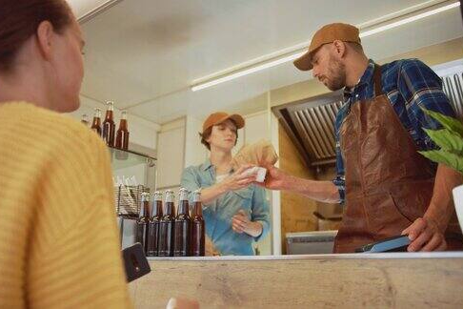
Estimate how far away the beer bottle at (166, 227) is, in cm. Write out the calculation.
Edge pixels: (168, 190), (165, 256)
Actual span ≈ 24.0 cm
Span in pixels = √((168 − 165)² + (256 − 190)²) = 66 px
Focal length ≈ 400 px
Distance from the camera = focal length × actual span / span in pixels = 400 × 24.0 / 66 = 145.5 cm
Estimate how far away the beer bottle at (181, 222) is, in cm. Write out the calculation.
Edge pixels: (184, 189), (181, 256)
Actual span ≈ 24.0 cm
Span in pixels = √((184 − 181)² + (256 − 189)²) = 67 px
Distance from the camera = focal length × actual span / span in pixels = 400 × 24.0 / 67 = 143.3 cm
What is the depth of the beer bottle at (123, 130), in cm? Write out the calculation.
Edge pixels: (124, 110), (121, 149)
Actual span ≈ 17.3 cm
Span in pixels = √((124 − 121)² + (149 − 110)²) = 39 px
Distance from the camera = focal length × actual span / span in pixels = 400 × 17.3 / 39 = 177.4 cm
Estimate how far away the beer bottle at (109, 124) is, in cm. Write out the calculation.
Edge pixels: (109, 100), (109, 146)
Actual span ≈ 19.9 cm
Span in pixels = 146 − 100 = 46 px
Distance from the camera = focal length × actual span / span in pixels = 400 × 19.9 / 46 = 173.0 cm
